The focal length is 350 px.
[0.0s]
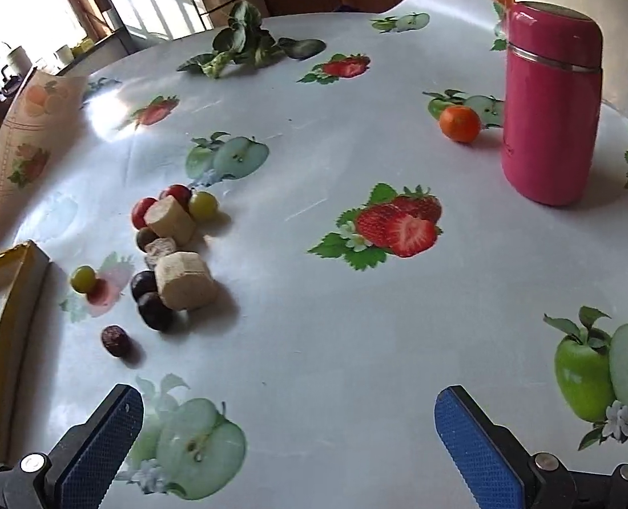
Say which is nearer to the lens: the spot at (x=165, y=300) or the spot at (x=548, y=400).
spot at (x=548, y=400)
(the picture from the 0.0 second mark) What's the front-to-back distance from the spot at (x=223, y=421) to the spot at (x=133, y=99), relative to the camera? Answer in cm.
27.5
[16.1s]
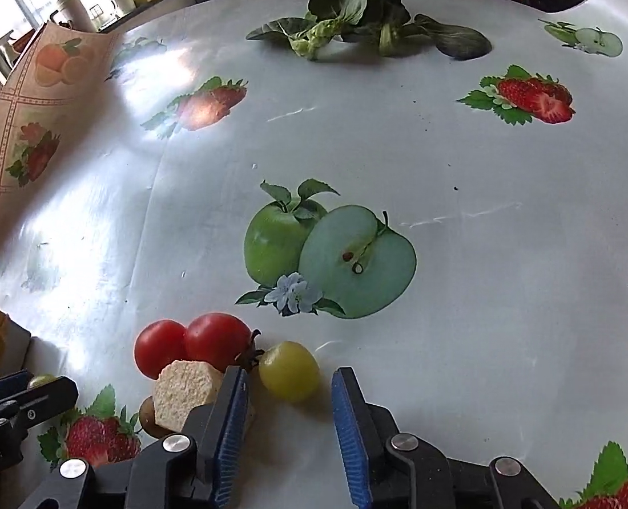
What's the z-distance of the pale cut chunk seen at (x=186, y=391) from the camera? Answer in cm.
12.3
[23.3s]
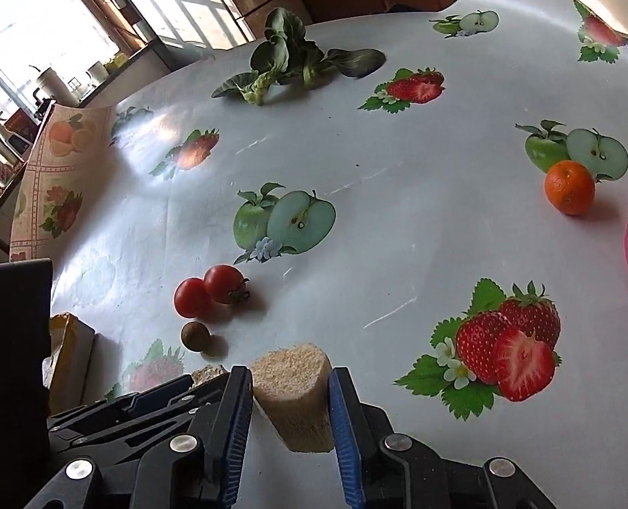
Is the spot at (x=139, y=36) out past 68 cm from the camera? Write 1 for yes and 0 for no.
1
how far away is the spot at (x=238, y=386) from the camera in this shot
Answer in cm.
10.1
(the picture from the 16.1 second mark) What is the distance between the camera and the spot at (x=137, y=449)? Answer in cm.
14.2
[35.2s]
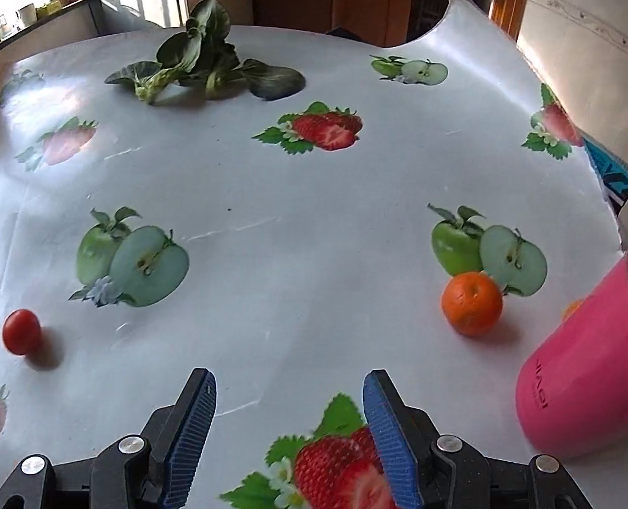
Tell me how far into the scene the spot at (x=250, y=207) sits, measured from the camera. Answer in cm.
24.6
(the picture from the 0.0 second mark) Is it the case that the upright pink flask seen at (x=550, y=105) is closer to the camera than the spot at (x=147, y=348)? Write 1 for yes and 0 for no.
1
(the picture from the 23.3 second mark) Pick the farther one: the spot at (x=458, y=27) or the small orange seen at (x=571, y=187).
spot at (x=458, y=27)
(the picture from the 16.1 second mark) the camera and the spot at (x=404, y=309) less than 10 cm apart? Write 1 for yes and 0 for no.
0
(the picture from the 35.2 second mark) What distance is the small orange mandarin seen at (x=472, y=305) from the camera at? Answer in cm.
17.4
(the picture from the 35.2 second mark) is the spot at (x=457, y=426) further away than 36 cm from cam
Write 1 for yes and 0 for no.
0
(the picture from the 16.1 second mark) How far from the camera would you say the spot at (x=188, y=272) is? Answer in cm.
19.5
